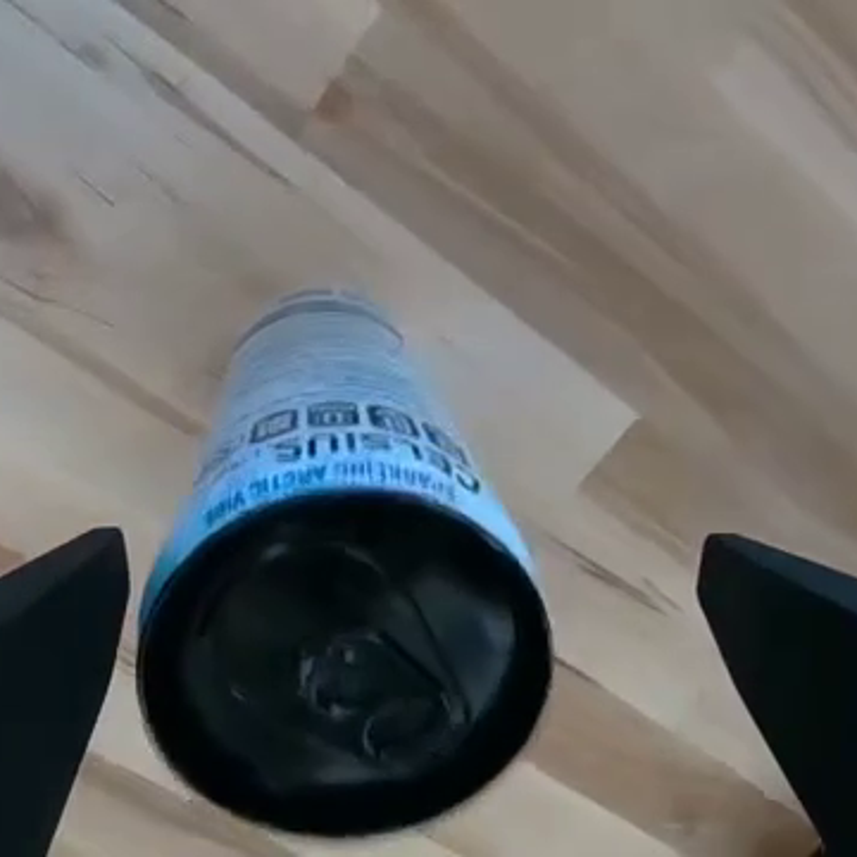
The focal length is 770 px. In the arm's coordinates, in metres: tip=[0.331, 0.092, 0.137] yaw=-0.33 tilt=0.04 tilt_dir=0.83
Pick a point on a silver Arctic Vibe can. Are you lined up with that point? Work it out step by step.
Silver Arctic Vibe can: at (348, 639)
Spot straight below the gripper: (434, 560)
Gap right in the image ≈ -0.012 m
Gap up in the image ≈ -0.005 m
Image right, in the arm's axes = (cos(yaw), sin(yaw)) = (cos(-0.33), sin(-0.33)) = (0.946, -0.324)
Image up, in the arm's axes = (-sin(yaw), cos(yaw)) = (0.324, 0.946)
Move = gap right × image right + gap up × image up = -0.012 × (0.946, -0.324) + (-0.005) × (0.324, 0.946) = (-0.013, -0.001) m
Target = tip + move = (0.331, 0.092) + (-0.013, -0.001) = (0.318, 0.091) m
Length of the move = √((-0.013)² + (-0.001)²) = 0.013 m
Lined up (within 0.02 m)? 0.013 < 0.02, so yes
